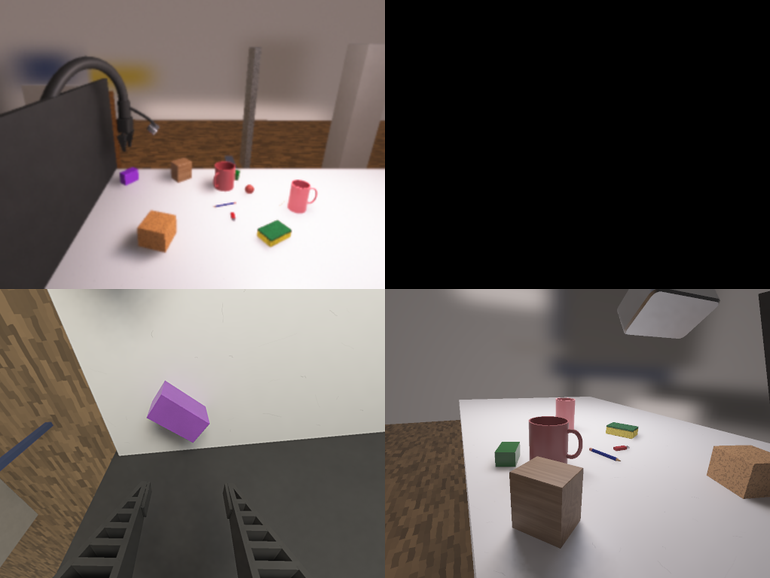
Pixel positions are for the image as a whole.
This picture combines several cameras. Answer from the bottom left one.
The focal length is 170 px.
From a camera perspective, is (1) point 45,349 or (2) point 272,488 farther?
(1) point 45,349

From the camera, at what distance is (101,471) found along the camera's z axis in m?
1.64

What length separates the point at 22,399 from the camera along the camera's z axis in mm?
1206

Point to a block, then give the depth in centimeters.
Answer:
(178, 412), 23.1 centimeters

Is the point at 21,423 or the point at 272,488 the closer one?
the point at 272,488

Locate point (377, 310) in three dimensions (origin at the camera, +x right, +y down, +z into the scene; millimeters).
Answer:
(235, -155, 225)

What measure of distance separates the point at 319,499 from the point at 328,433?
16.0cm

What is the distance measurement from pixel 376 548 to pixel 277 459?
0.15 m

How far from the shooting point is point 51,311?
938mm

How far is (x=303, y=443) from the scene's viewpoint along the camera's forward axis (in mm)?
327

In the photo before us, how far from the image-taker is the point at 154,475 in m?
0.29

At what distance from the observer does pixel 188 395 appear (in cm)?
27.6

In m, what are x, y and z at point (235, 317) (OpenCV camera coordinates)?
(0.054, -0.147, 0.220)

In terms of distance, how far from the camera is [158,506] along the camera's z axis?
241mm

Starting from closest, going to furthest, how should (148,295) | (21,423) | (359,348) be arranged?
1. (148,295)
2. (359,348)
3. (21,423)

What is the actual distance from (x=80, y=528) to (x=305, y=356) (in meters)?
0.39

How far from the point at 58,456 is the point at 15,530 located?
1.01m

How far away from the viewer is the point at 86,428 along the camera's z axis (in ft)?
4.46
